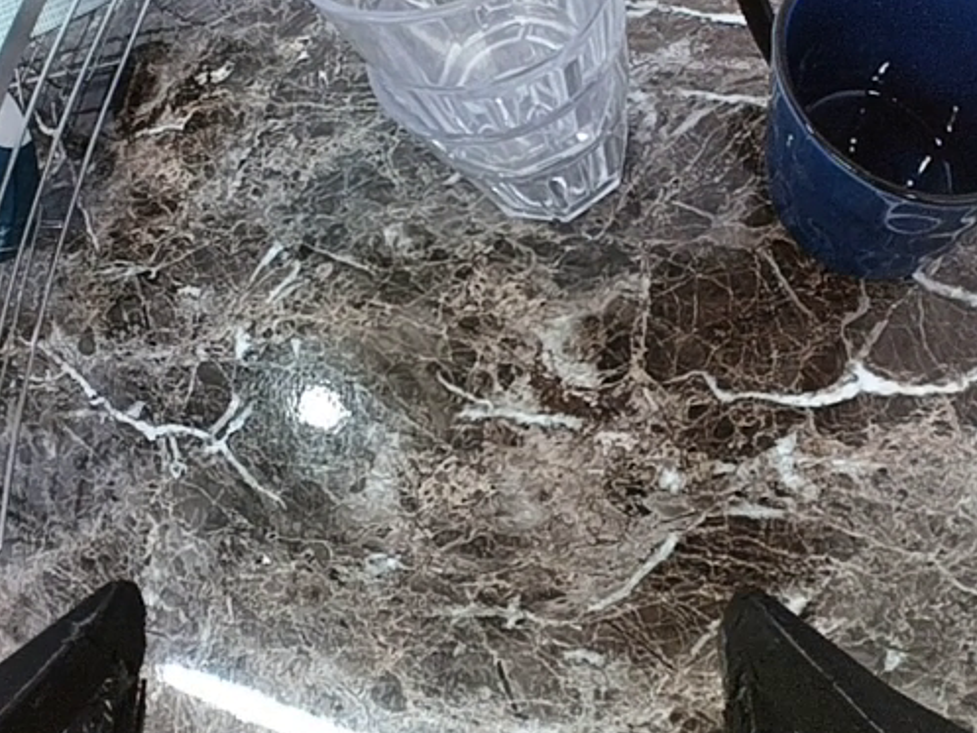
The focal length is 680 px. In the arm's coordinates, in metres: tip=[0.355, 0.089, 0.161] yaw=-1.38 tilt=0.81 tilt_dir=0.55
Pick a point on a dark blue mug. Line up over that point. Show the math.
Dark blue mug: pixel (911, 103)
Going straight down, the gripper lands at: (582, 549)
Gap right in the picture ≈ 0.146 m
Gap up in the picture ≈ 0.150 m
Picture right, in the arm's axes = (cos(yaw), sin(yaw)) = (cos(-1.38), sin(-1.38)) = (0.190, -0.982)
Picture up, in the arm's axes = (-sin(yaw), cos(yaw)) = (0.982, 0.190)
Move = gap right × picture right + gap up × picture up = 0.146 × (0.190, -0.982) + 0.150 × (0.982, 0.190) = (0.175, -0.115) m
Goal = tip + move = (0.355, 0.089) + (0.175, -0.115) = (0.530, -0.026) m
Distance to move = √(0.175² + (-0.115)²) = 0.209 m
Lined up before the move (within 0.02 m)? 0.209 ≥ 0.02, so no
